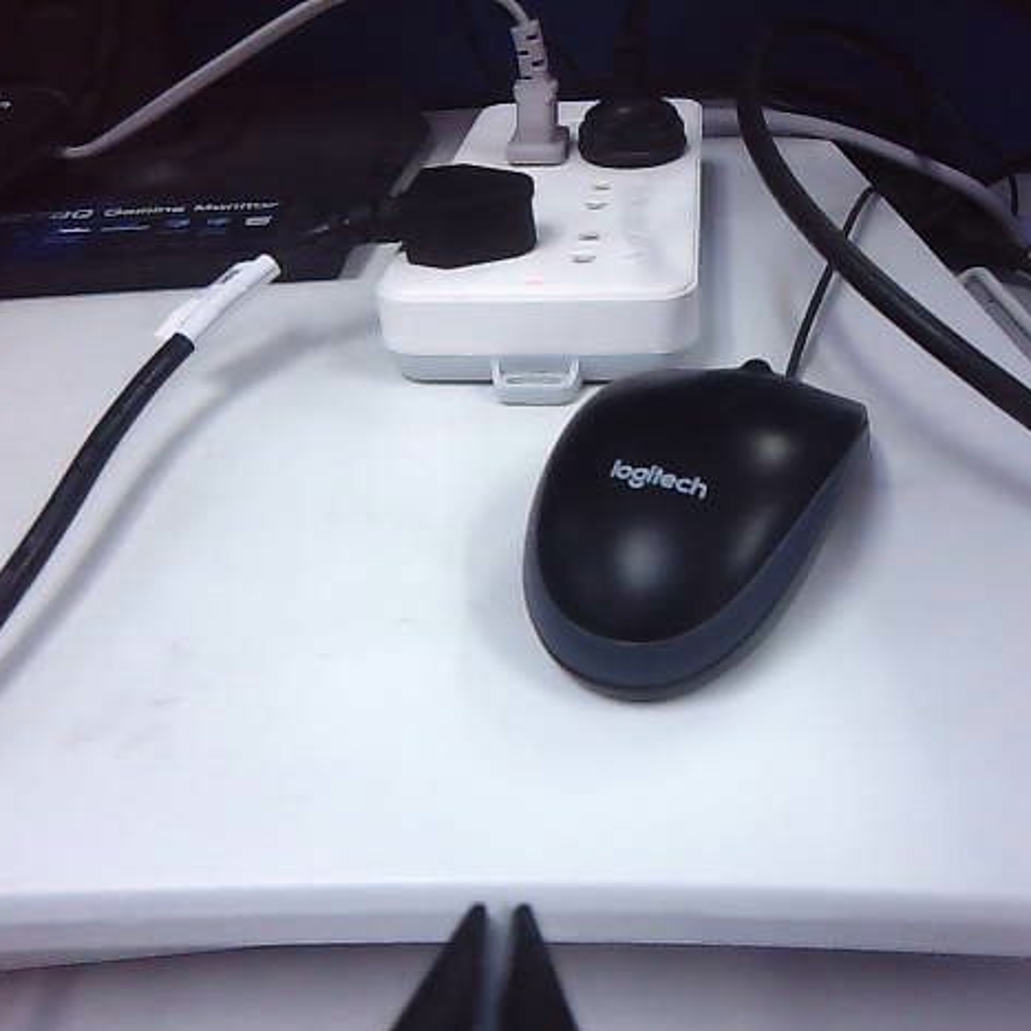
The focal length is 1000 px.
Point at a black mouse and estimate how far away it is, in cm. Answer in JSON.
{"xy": [694, 484], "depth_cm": 19.9}
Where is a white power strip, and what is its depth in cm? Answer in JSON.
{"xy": [594, 303], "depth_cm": 27.4}
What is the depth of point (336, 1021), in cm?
16.6
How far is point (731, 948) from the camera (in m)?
0.182
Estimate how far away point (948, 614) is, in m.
0.215
